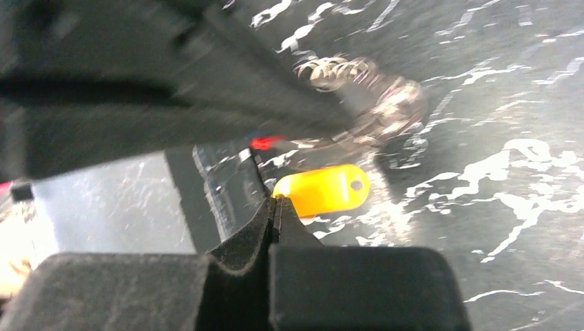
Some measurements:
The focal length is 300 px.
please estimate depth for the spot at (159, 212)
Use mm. The spot at (159, 212) sits about 380 mm away.
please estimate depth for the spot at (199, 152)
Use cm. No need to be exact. I'd estimate 34 cm.
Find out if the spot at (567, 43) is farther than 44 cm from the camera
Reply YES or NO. NO
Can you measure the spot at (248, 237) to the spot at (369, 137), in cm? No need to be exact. Best guess: 9 cm.
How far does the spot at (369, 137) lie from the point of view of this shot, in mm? Somewhere near 150 mm.
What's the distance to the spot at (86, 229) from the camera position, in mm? I'd say 477 mm.
